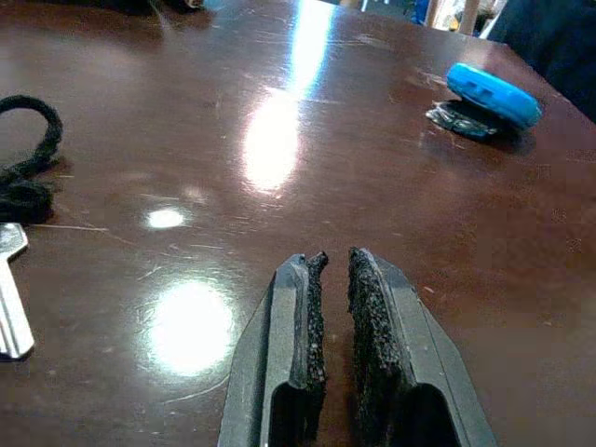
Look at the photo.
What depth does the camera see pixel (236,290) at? 13.0 cm
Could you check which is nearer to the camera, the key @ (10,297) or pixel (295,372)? pixel (295,372)
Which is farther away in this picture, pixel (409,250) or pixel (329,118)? pixel (329,118)
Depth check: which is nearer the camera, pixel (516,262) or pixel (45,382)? pixel (45,382)
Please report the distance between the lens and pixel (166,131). 20.5 cm
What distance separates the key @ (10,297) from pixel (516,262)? 19.3 cm
